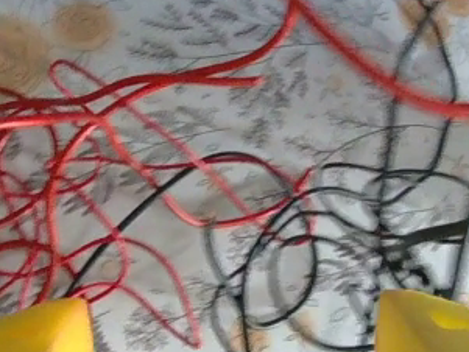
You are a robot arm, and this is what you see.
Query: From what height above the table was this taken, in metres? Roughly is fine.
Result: The lens's height over the table is 0.25 m.
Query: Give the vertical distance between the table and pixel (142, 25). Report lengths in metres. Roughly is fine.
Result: Measured up from the table, pixel (142, 25) is at 0.00 m.
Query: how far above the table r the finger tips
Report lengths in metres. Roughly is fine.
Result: The fingertips are 0.16 m off the table.
